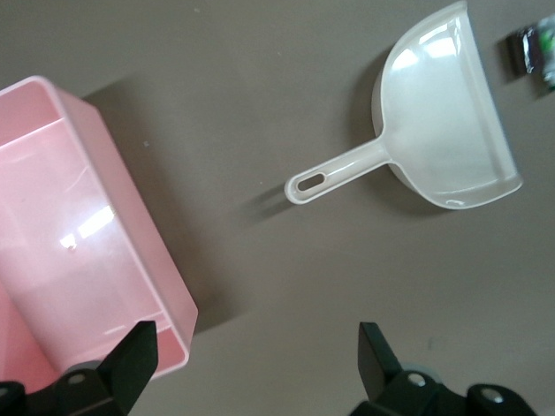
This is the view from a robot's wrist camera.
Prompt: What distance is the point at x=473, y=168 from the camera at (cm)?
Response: Maybe 43.4 cm.

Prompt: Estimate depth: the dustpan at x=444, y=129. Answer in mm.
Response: Somewhere near 426 mm.

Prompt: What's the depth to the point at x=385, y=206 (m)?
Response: The depth is 0.442 m.

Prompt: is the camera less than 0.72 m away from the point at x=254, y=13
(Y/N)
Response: Y

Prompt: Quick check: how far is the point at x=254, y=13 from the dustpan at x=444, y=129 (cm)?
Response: ~27.2 cm

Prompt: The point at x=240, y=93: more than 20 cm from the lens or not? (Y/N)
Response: Y

